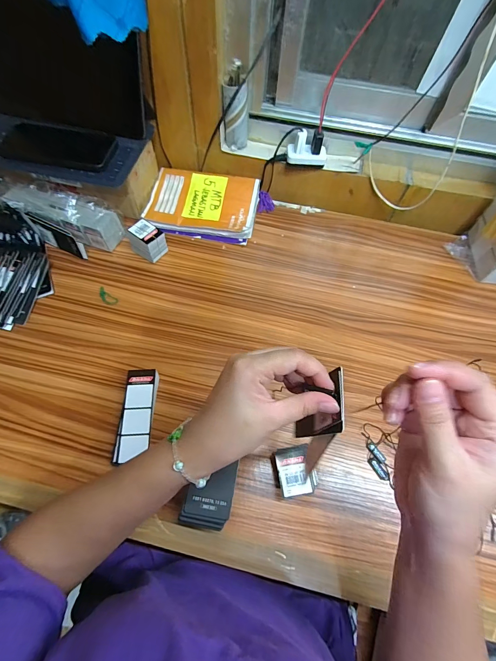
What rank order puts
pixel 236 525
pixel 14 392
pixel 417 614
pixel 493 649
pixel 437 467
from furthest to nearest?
pixel 493 649, pixel 14 392, pixel 236 525, pixel 417 614, pixel 437 467

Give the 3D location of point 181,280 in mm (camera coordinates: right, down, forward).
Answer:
(-116, -88, 537)

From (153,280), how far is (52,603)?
0.421m

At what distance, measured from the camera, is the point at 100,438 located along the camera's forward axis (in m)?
0.409

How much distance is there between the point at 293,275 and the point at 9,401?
0.473 m

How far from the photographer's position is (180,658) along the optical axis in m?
0.203

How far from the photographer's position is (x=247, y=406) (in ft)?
0.717

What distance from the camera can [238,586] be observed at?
35.4 cm

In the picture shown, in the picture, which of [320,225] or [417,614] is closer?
[417,614]

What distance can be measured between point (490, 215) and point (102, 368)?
2.301 ft

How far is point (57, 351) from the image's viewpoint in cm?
46.1

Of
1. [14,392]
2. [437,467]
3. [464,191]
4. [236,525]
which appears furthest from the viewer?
[464,191]

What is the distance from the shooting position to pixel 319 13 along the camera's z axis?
18.11 inches

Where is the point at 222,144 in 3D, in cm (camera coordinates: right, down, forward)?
(-4.8, -34.8, 57.5)

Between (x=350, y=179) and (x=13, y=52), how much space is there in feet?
2.000

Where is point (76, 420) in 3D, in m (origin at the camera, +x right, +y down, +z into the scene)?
(-0.234, 0.123, 0.419)

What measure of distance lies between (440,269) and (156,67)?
59.0 centimetres

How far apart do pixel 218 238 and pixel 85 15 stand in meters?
0.321

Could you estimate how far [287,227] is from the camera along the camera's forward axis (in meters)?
0.607

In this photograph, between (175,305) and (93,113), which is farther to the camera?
(93,113)

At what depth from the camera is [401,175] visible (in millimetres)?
575

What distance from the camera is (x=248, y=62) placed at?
49.8 centimetres

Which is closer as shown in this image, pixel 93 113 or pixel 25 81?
pixel 25 81
